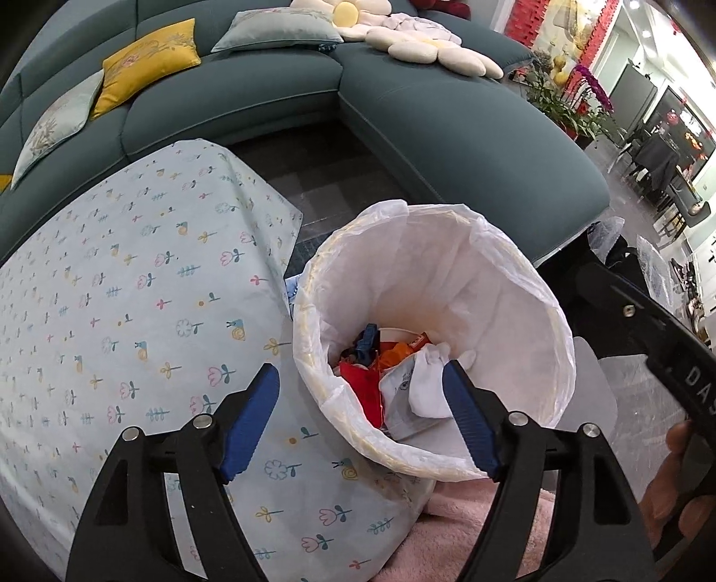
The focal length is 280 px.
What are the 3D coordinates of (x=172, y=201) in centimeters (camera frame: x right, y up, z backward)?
(-22.2, 10.7, -26.0)

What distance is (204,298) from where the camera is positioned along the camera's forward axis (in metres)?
0.215

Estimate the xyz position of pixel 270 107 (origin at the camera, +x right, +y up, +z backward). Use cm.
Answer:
(-26.2, 54.4, -65.4)

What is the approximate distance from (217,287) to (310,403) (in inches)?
5.02

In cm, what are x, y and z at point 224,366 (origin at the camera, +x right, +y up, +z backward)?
(-10.5, -5.9, -19.2)

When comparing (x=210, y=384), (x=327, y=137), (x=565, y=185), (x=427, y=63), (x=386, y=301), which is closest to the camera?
(x=210, y=384)

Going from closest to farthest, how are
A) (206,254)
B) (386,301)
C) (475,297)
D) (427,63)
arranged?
1. (206,254)
2. (475,297)
3. (386,301)
4. (427,63)

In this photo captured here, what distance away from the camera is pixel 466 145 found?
470 millimetres

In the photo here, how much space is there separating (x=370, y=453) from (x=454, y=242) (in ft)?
0.740

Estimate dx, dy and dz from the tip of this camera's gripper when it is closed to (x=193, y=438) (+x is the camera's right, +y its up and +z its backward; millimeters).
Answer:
(-47, -7, 70)

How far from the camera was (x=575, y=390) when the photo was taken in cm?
39.8

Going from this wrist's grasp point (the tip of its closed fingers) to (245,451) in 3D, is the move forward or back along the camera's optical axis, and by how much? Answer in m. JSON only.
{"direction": "back", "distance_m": 0.059}

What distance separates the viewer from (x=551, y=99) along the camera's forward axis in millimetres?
1045

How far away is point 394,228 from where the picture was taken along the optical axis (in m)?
0.267

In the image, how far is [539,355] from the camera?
0.764 ft

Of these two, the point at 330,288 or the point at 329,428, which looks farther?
the point at 330,288

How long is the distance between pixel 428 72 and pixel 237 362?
0.858 metres

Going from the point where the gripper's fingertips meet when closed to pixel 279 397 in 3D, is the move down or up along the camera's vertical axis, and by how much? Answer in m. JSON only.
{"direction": "down", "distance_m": 0.043}

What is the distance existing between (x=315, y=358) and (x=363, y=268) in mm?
141

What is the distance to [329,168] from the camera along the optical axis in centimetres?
95.0

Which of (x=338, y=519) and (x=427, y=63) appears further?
(x=427, y=63)

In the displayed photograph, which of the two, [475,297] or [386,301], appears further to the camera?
[386,301]

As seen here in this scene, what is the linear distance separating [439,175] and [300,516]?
0.573 m

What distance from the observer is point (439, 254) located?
0.308 meters

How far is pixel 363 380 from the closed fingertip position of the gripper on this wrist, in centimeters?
19.9

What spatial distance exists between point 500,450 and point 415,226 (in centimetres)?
24.2

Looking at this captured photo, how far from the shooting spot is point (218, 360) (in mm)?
193
